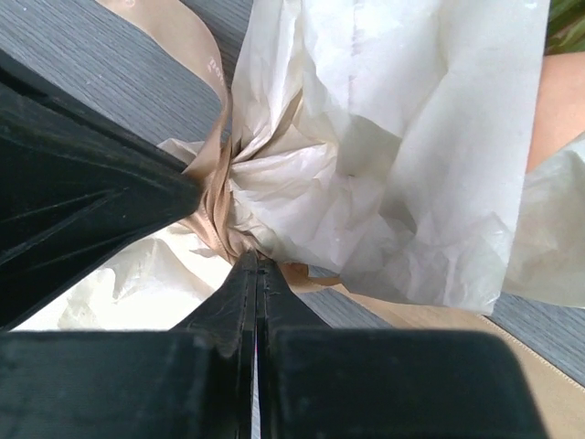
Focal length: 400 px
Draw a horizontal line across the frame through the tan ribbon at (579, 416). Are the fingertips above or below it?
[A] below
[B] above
B
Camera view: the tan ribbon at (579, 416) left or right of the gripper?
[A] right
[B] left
A
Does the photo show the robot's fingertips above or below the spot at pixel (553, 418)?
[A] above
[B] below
A
